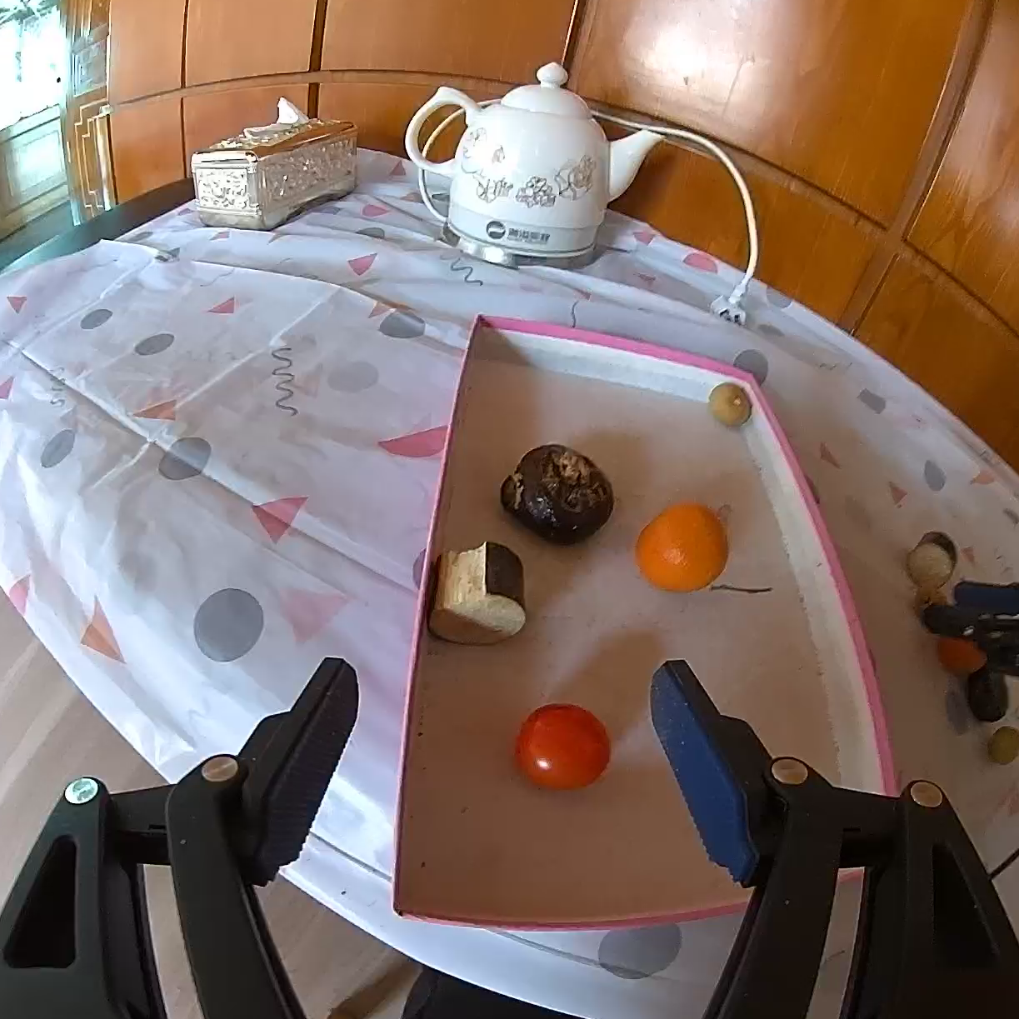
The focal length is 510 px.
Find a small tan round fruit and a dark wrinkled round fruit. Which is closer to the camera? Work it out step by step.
Small tan round fruit: pixel (728, 404), depth: about 29.4 cm
Dark wrinkled round fruit: pixel (558, 492), depth: about 21.1 cm
Depths: 21.1 < 29.4
Closer: dark wrinkled round fruit
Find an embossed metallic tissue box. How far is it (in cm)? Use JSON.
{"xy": [272, 172], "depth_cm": 38.4}
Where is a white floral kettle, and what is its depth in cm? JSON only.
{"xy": [527, 168], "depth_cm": 34.6}
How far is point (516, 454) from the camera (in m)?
0.255
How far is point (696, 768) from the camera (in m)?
0.082
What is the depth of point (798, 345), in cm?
42.6
